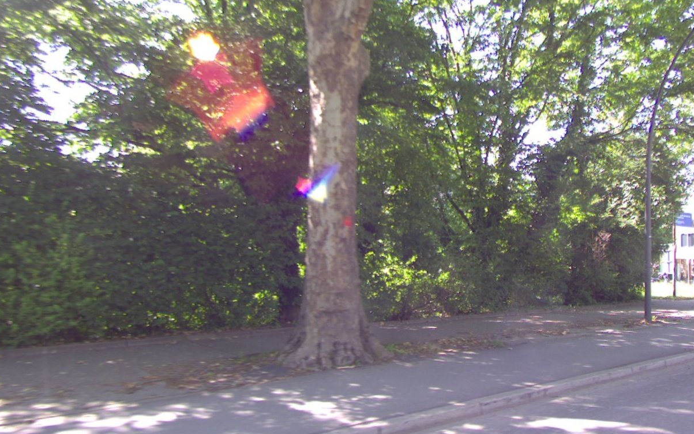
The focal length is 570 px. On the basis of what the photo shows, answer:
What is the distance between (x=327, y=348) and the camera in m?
7.53

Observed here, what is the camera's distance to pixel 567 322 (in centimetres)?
1367

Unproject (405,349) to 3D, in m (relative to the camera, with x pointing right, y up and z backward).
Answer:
(0.95, -2.05, -9.08)

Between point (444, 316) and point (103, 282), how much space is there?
8.13 meters

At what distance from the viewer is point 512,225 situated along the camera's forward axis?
17394 millimetres

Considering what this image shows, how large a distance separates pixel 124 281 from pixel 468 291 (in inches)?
365

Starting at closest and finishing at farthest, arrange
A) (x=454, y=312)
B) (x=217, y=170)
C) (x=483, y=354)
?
(x=483, y=354) → (x=217, y=170) → (x=454, y=312)

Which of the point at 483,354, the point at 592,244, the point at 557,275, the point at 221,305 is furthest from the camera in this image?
the point at 592,244

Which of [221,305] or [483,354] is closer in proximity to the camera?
[483,354]

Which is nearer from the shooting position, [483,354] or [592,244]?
[483,354]

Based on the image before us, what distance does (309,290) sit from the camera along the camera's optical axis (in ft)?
25.8

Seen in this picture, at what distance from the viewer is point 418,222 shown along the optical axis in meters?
14.1

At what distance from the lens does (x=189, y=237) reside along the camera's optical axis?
33.0ft

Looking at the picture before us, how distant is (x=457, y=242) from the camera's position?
656 inches

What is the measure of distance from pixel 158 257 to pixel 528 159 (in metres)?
11.2

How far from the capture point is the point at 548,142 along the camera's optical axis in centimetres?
1809

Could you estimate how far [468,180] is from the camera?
16.9 metres

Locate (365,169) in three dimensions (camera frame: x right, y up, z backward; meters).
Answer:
(0.46, 1.10, -13.91)

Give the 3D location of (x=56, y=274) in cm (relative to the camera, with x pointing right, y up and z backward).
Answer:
(-446, -86, -895)

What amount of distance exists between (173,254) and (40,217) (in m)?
2.11

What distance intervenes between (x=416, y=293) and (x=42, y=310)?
1020 centimetres

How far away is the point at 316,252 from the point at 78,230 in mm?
4126

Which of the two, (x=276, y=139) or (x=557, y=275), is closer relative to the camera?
(x=276, y=139)
